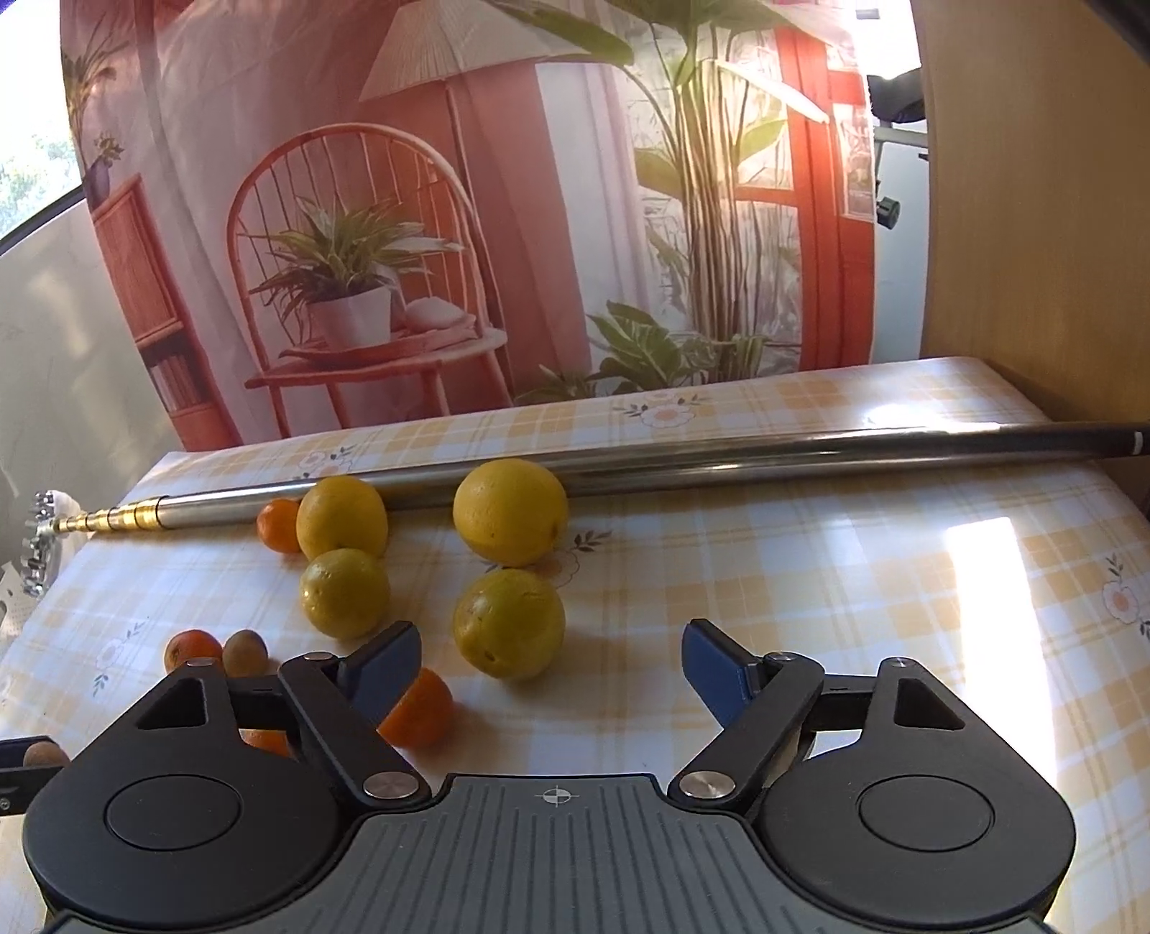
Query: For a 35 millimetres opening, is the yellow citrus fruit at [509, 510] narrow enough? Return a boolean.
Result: False
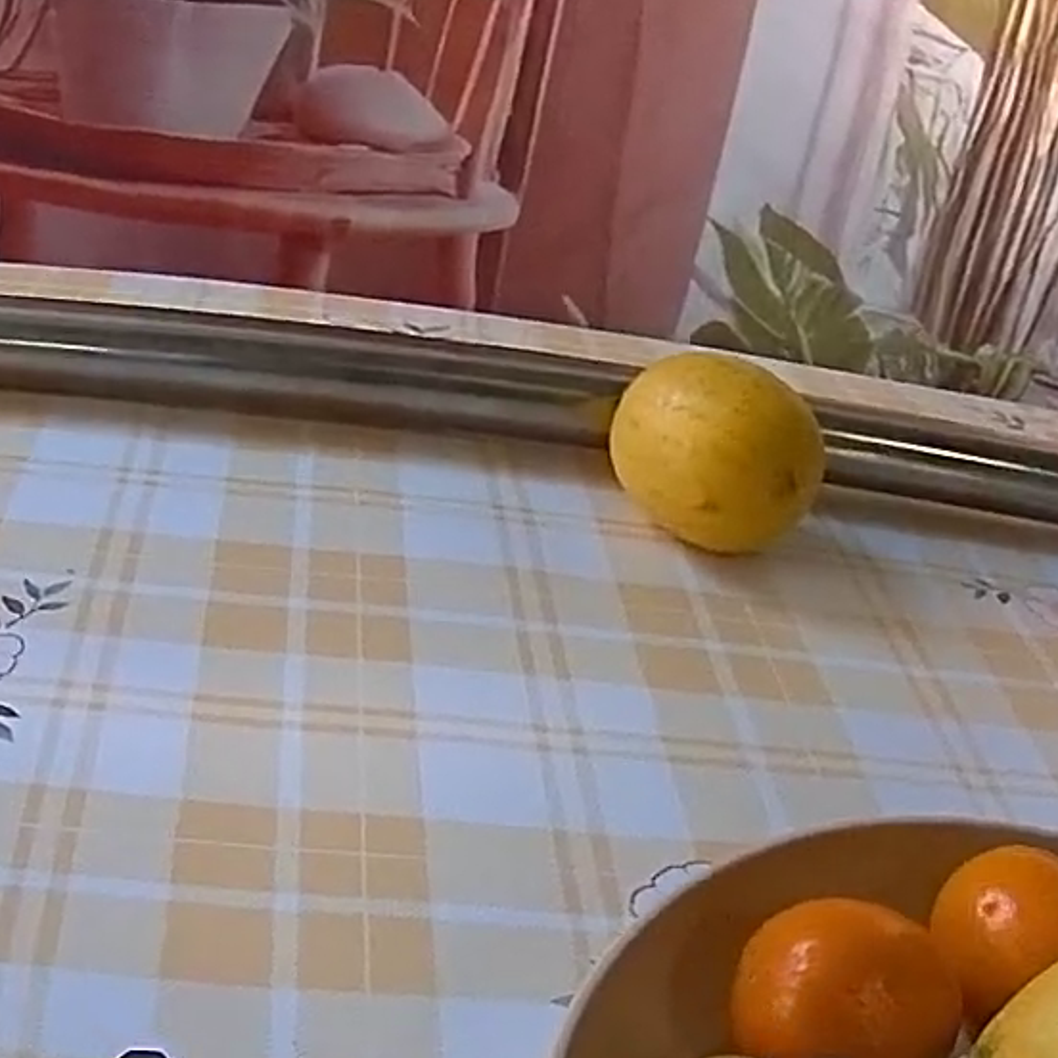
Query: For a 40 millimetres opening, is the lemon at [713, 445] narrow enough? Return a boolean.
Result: False
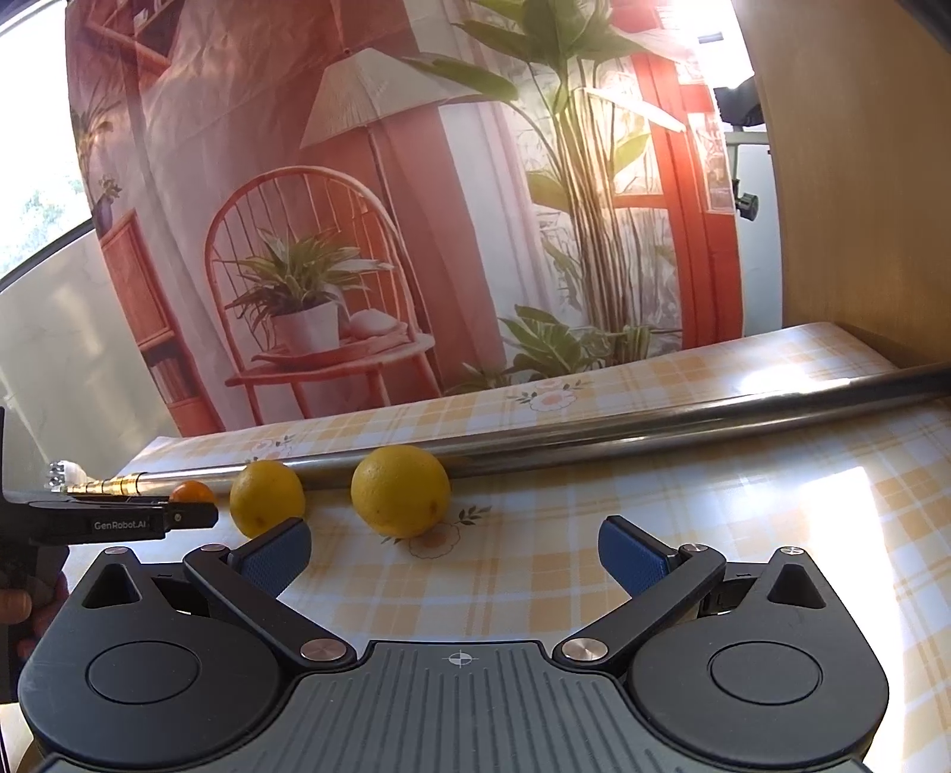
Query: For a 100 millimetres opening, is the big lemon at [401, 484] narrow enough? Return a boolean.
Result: True
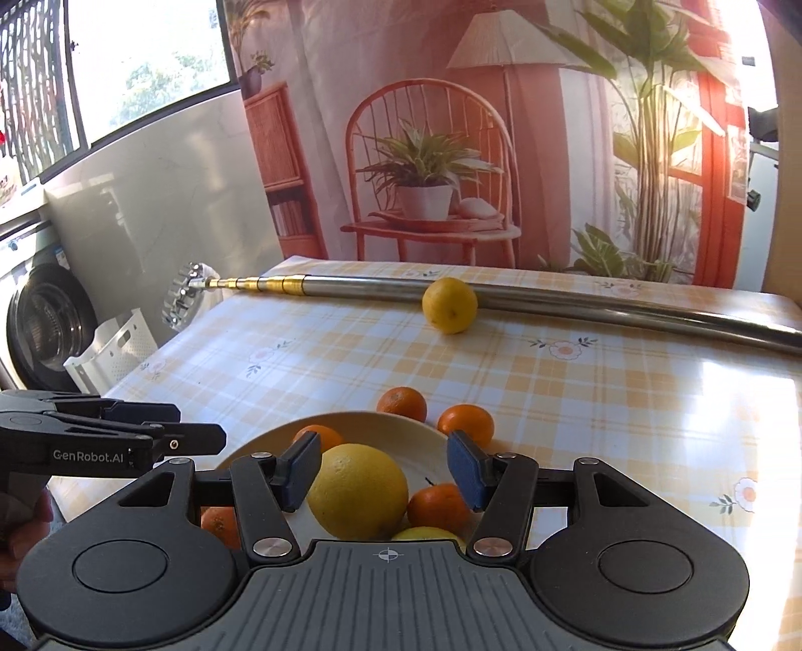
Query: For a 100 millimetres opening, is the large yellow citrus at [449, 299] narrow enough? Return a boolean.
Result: True
